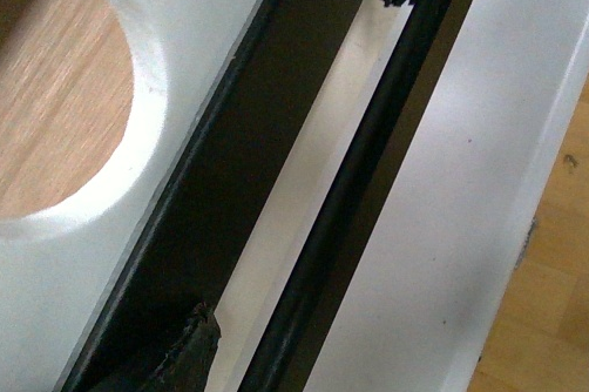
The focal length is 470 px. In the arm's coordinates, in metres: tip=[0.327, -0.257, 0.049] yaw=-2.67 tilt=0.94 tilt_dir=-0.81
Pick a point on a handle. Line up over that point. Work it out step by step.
Handle: pixel (332, 243)
Where the gripper would land: (475, 358)
Gap right in the picture ≈ -0.011 m
Gap up in the picture ≈ 0.014 m
Picture right, in the arm's axes = (cos(yaw), sin(yaw)) = (cos(-2.67), sin(-2.67)) = (-0.891, -0.454)
Picture up, in the arm's axes = (-sin(yaw), cos(yaw)) = (0.454, -0.891)
Move = gap right * picture right + gap up * picture up = -0.011 * (-0.891, -0.454) + 0.014 * (0.454, -0.891) = (0.016, -0.007) m
New position = tip + move = (0.327, -0.257) + (0.016, -0.007) = (0.343, -0.264) m
Distance to move = sqrt(0.016^2 + (-0.007)^2) = 0.017 m
Lined up to begin with (within 0.02 m)? 0.017 < 0.02, so yes
